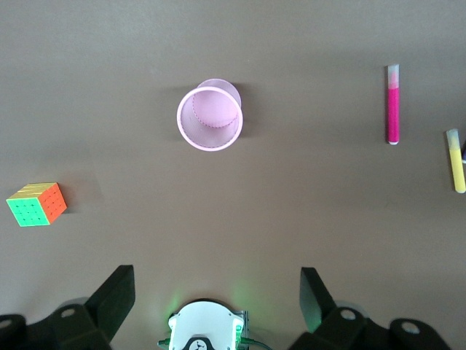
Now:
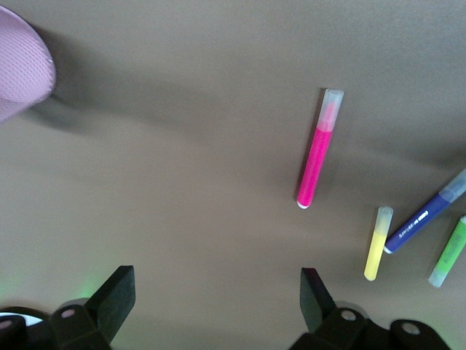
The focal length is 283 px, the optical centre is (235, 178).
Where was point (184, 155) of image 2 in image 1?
[313, 132]
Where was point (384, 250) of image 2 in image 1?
[462, 162]
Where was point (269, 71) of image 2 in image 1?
[353, 66]
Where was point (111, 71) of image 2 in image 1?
[270, 94]
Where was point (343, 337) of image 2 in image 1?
on the gripper
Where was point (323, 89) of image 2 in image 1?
[386, 66]
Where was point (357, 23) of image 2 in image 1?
[394, 27]
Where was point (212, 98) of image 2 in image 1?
[325, 91]
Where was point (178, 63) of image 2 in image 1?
[305, 78]
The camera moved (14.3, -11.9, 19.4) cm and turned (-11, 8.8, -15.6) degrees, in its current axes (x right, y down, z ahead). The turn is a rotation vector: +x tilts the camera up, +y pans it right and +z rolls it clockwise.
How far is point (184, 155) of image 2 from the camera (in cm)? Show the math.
Match in image 1: (313, 132)
Lens distortion: small
With the camera's turn undone = (313, 132) rotated by (11, -8.8, 15.6) degrees = (287, 94)
Shift in x = 287 - 184 = 103 px
Pixels from centre = 287 - 235 = 52 px
Depth = (focal length * move right - pixels from centre * move ahead) / shift = (283 * 14.3 - 52 * 19.4) / 103 = (4046.9 - 1008.8) / 103 = 3038.1 / 103 = 29.5 cm
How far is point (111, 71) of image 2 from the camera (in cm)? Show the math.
Match in image 1: (270, 94)
Lens distortion: small
With the camera's turn undone = (270, 94) rotated by (11, -8.8, 15.6) degrees = (258, 41)
Shift in x = 258 - 111 = 147 px
Pixels from centre = 258 - 235 = 23 px
Depth = (focal length * move right - pixels from centre * move ahead) / shift = (283 * 14.3 - 23 * 19.4) / 147 = (4046.9 - 446.2) / 147 = 3600.7 / 147 = 24.5 cm
